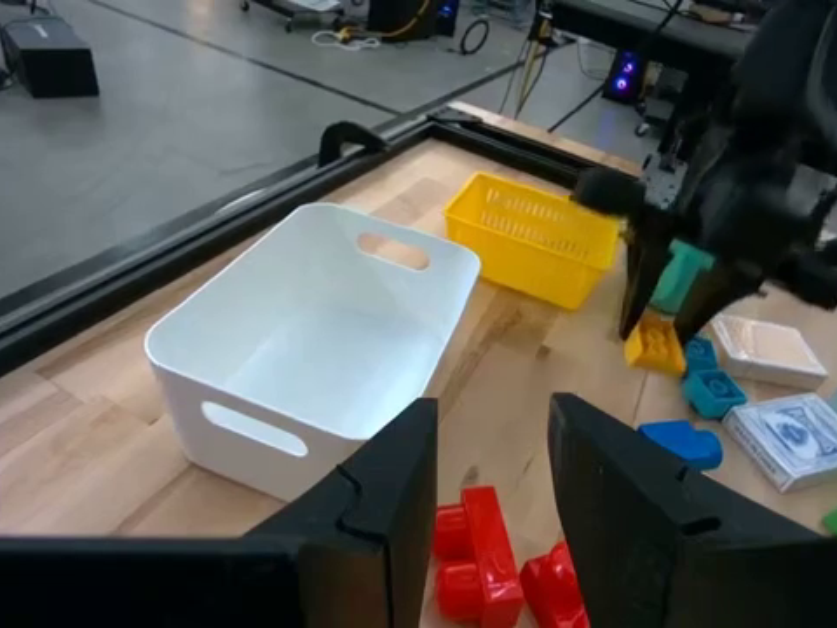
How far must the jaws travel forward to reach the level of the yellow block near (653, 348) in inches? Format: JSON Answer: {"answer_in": 10.4}
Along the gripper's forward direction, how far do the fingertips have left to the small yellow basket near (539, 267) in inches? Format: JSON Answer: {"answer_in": 15.1}
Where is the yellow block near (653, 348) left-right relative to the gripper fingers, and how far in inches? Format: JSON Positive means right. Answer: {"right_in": 5.3}
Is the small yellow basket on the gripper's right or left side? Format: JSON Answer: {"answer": "right"}
